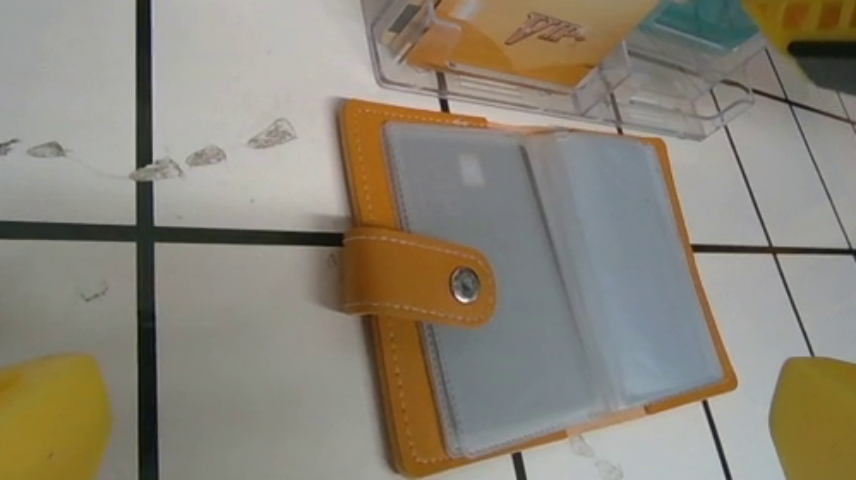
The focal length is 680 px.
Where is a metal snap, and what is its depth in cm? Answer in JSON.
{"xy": [462, 282], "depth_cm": 17.9}
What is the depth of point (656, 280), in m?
0.245
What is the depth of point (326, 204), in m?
0.186
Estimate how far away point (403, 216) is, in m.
0.191
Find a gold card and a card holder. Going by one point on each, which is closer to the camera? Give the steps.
Gold card: at (534, 7), depth: about 22.8 cm
Card holder: at (520, 273), depth: about 20.6 cm
Depths: 20.6 < 22.8
Closer to the camera: card holder
